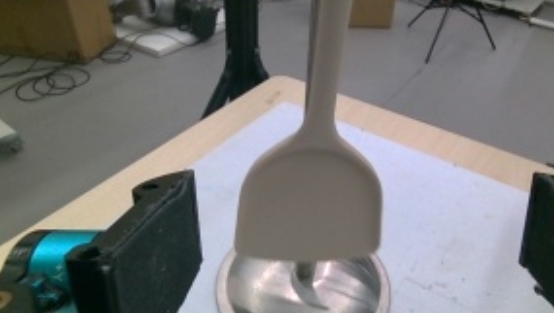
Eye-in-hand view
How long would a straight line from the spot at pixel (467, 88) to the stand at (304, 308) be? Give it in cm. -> around 205 cm
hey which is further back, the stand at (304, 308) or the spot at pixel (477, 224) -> the spot at pixel (477, 224)
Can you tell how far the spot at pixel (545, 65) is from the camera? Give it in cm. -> around 239 cm
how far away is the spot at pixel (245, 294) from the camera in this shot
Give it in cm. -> around 35 cm
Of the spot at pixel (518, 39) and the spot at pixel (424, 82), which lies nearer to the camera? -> the spot at pixel (424, 82)
